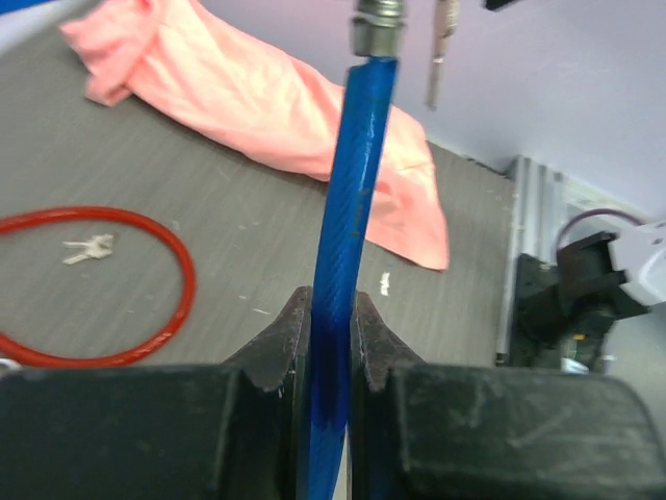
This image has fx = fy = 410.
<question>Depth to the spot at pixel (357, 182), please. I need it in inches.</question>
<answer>Around 4 in.</answer>
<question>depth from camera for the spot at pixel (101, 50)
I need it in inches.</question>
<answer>Around 20 in.</answer>
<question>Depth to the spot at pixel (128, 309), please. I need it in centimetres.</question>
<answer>Around 39 cm.</answer>
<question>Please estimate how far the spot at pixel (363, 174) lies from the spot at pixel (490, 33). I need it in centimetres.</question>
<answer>Around 57 cm.</answer>
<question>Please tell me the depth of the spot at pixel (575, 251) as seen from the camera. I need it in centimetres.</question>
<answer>Around 42 cm.</answer>
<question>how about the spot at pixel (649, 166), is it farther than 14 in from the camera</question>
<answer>Yes.</answer>
